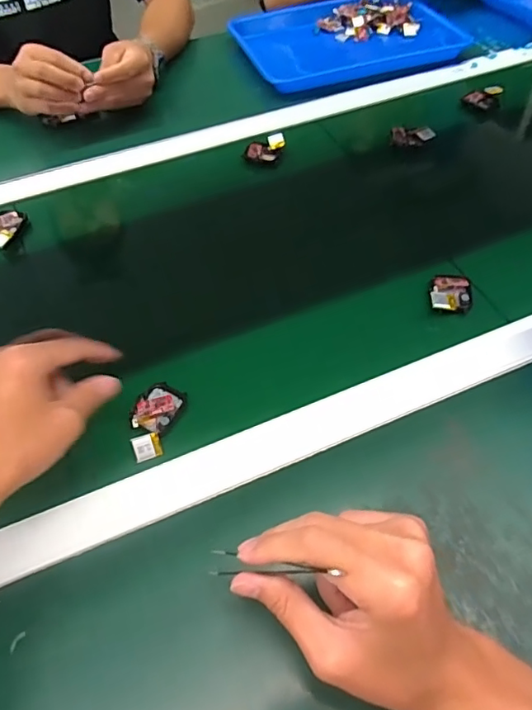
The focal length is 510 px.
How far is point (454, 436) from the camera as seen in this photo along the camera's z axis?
406 mm

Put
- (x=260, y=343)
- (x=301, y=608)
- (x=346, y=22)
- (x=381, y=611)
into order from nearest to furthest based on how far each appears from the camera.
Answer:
1. (x=381, y=611)
2. (x=301, y=608)
3. (x=260, y=343)
4. (x=346, y=22)

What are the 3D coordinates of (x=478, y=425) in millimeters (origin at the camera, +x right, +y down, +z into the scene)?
(171, 56, 417)

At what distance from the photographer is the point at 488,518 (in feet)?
1.237

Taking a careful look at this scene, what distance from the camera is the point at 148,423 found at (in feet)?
1.384

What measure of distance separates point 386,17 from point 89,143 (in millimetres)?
521

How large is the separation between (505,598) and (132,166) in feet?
2.005

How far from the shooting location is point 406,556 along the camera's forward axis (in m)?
0.265

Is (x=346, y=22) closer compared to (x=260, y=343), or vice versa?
(x=260, y=343)

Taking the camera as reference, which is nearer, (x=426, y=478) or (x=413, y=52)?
(x=426, y=478)

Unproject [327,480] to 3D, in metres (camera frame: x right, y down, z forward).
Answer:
(0.047, 0.095, 0.395)

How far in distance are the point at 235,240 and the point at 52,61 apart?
307 mm

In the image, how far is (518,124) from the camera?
2.239 meters

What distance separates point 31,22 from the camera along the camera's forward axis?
33.12 inches

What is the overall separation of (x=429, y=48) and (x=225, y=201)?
1.512ft

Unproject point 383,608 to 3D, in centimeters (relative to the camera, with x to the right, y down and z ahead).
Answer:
(5.6, 12.1, 25.1)

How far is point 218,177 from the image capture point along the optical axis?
0.648m

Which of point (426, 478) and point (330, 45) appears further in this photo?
point (330, 45)

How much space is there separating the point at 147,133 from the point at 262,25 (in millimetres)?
266

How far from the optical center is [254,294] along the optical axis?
2.228ft

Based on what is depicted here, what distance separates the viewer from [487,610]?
0.344m

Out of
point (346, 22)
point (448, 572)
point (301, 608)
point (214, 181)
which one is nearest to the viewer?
point (301, 608)

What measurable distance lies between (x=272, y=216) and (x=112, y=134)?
309 millimetres
